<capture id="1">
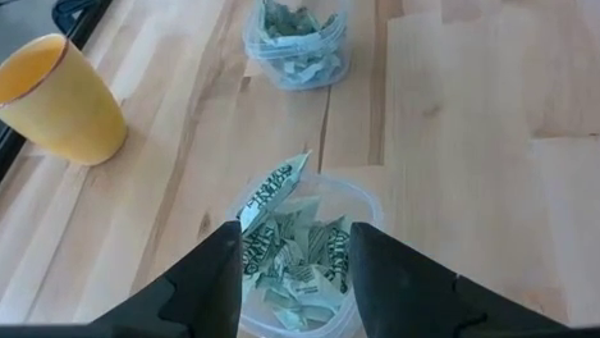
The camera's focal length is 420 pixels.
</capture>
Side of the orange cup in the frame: left.
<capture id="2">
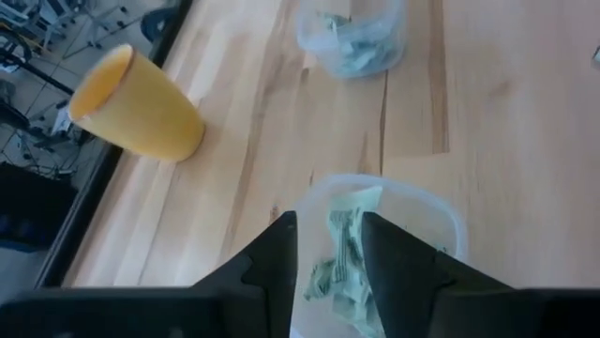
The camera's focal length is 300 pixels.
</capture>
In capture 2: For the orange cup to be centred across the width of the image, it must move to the right.
